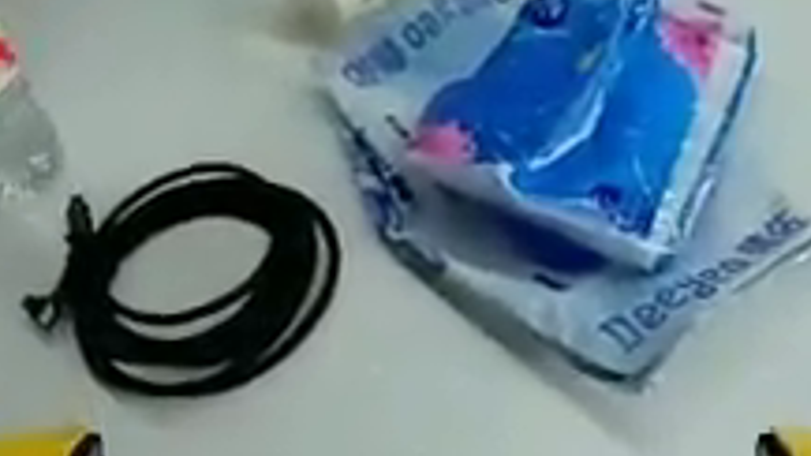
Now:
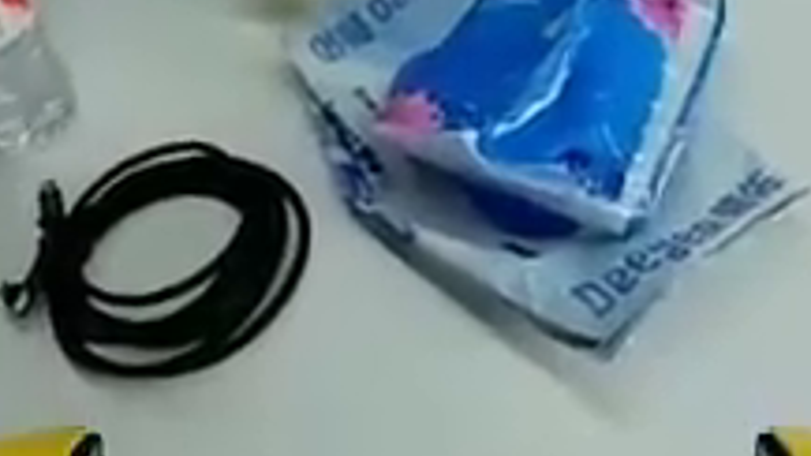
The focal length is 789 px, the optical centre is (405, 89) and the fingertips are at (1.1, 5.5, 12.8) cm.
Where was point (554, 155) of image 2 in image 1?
[585, 190]
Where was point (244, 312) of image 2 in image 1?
[272, 334]
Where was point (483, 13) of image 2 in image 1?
[516, 44]
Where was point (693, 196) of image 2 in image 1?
[720, 234]
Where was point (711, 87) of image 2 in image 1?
[741, 125]
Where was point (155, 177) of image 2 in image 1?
[184, 197]
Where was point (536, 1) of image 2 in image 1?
[568, 34]
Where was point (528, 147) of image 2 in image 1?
[561, 182]
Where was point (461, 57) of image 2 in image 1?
[493, 88]
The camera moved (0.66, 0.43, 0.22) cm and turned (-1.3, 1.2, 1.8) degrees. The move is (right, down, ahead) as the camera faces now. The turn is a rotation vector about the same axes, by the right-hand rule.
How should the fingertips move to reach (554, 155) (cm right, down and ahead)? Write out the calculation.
Match in image 1: (585, 190)
Lens distortion: too large to triangulate
Depth ≈ 26.2 cm
Right of the camera = (x - centre x) × depth / focal length = (554 - 405) × 26.2 / 789 = 4.9 cm
Down from the camera = (y - centre y) × depth / focal length = (155 - 89) × 26.2 / 789 = 2.2 cm
Offset = (right, down, depth) - fingertips = (4.9, 2.2, 26.2) - (1.1, 5.5, 12.8) = (3.8, -3.3, 13.4) cm
Between the fingers? no
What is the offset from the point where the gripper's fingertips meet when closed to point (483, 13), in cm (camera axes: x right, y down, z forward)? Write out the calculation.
Match in image 1: (516, 44)
Lens distortion: small
Without the rotation = (516, 44) rotated by (1.3, -1.2, -1.8) degrees = (498, 23)
Shift in x = 498 - 483 = 15 px
Pixels from centre = 498 - 405 = 93 px
Depth = (focal length × move right - pixels from centre × move ahead) / shift = (789 × 0.66 - 93 × 0.22) / 15 = (520.74 - 20.46) / 15 = 500.28 / 15 = 33.4 cm
Right of the camera = (x - centre x) × depth / focal length = (483 - 405) × 33.4 / 789 = 3.3 cm
Down from the camera = (y - centre y) × depth / focal length = (13 - 89) × 33.4 / 789 = -3.2 cm
Offset = (right, down, depth) - fingertips = (3.3, -3.2, 33.4) - (1.1, 5.5, 12.8) = (2.2, -8.7, 20.6) cm
Between the fingers? no
